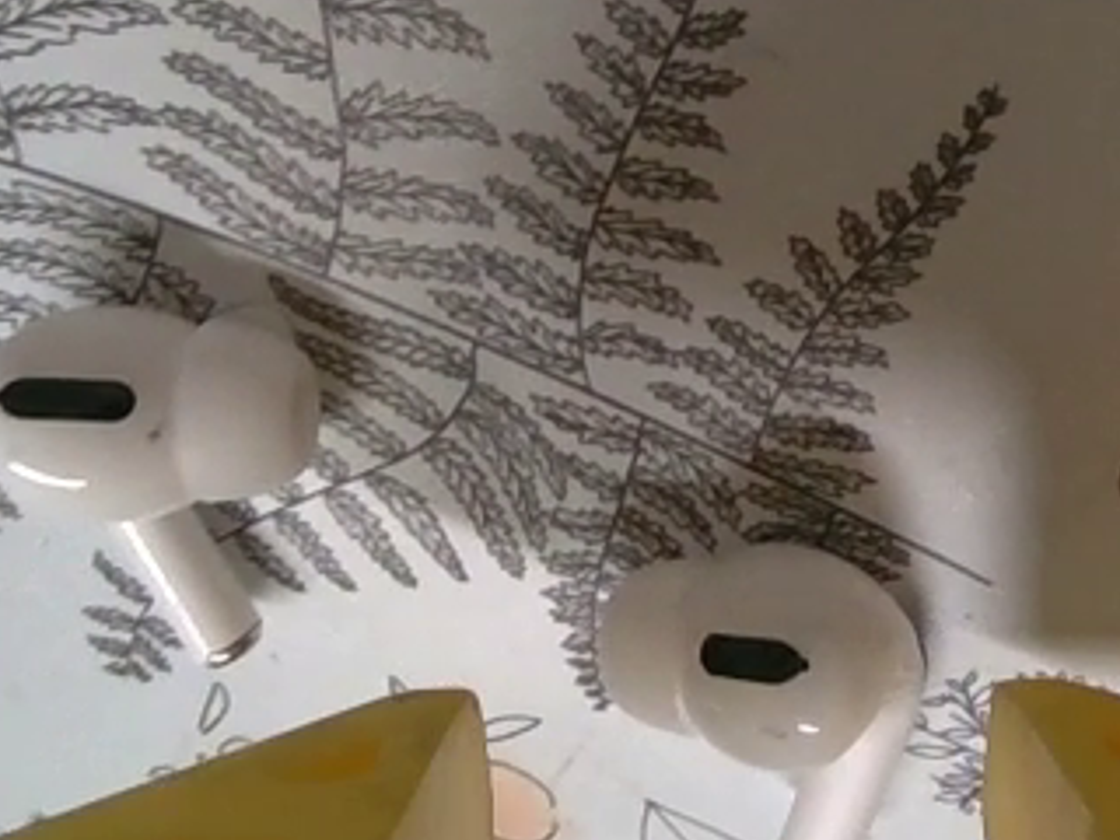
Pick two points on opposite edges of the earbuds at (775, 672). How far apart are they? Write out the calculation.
Real size ≈ 2.4 cm
Opposite edges: (662, 564), (890, 782)
Size in the image = √((890 − 662)² + (782 − 564)²) = 315 px
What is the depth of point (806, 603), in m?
0.09
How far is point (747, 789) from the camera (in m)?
0.11
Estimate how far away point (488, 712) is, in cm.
11.6
